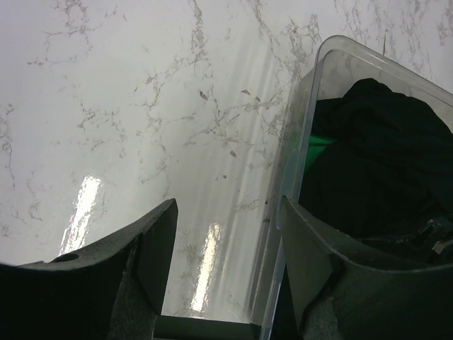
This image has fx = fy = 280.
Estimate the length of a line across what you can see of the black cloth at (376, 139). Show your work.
Actual span ~ 21.6 cm
Edges: (376, 81), (376, 234)
Apparent span = 234 - 81 = 153 px
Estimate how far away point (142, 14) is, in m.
0.353
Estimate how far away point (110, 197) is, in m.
0.323
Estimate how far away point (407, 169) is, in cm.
35.5
